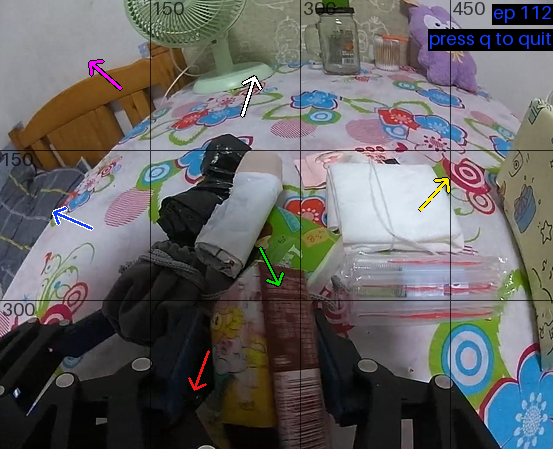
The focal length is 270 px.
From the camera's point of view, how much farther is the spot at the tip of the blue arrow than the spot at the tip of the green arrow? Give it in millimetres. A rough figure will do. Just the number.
521
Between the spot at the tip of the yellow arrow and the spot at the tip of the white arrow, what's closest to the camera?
spot at the tip of the yellow arrow
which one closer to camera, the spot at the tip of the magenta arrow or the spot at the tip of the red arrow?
spot at the tip of the red arrow
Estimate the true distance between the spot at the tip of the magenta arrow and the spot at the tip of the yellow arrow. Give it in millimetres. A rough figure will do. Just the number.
904
